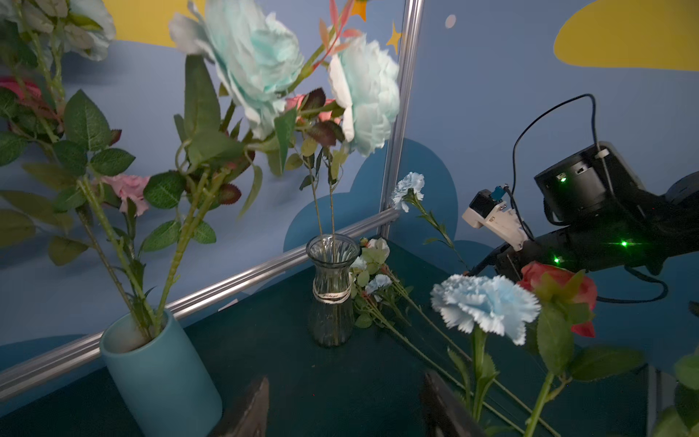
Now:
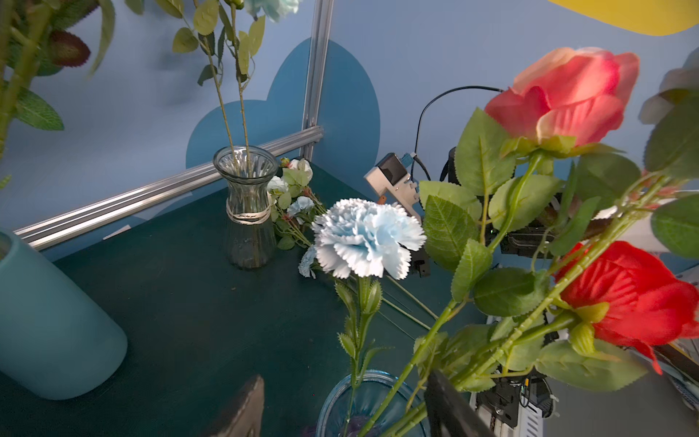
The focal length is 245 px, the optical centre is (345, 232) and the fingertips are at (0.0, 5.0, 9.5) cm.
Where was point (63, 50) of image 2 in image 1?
[226, 194]
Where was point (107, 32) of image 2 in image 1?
[257, 186]
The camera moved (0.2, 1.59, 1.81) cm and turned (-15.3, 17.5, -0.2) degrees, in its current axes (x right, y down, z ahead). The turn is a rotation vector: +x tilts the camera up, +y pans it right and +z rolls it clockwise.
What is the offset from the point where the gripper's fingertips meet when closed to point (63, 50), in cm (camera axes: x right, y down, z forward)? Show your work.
In image 1: (226, 194)
Lens distortion: small, but non-square pixels can throw off triangulation
Depth by eye ~ 13.6 cm
Right of the camera ~ -15.6 cm
Down from the camera ~ -9.6 cm
Offset = (right, down, depth) - fingertips = (-15.6, -9.6, 13.6) - (0.0, 5.0, 9.5) = (-15.6, -14.6, 4.1) cm
Between the fingers? no
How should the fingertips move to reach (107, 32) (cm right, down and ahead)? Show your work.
In image 1: (257, 186)
Lens distortion: small, but non-square pixels can throw off triangulation
Depth by eye ~ 11.3 cm
Right of the camera ~ -11.0 cm
Down from the camera ~ -8.7 cm
Offset = (right, down, depth) - fingertips = (-11.0, -8.7, 11.3) - (0.0, 5.0, 9.5) = (-11.0, -13.7, 1.8) cm
Between the fingers? no
